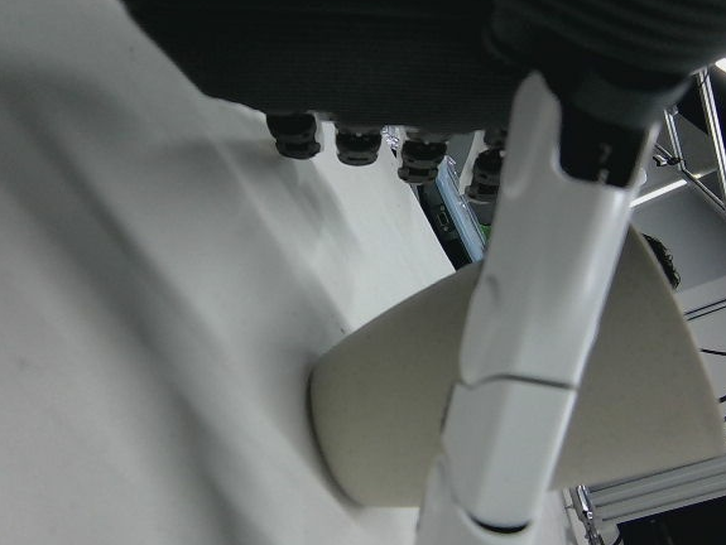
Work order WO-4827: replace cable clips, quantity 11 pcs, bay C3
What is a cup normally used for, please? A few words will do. Holding drinks
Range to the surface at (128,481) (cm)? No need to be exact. 11
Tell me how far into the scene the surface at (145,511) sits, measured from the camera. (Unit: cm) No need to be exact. 11
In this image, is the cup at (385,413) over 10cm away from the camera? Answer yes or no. Yes
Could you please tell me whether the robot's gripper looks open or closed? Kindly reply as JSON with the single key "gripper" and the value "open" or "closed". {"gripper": "open"}
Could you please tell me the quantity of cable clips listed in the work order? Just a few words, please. 11 pcs
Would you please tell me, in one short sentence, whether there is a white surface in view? Yes, there is a white surface in view.
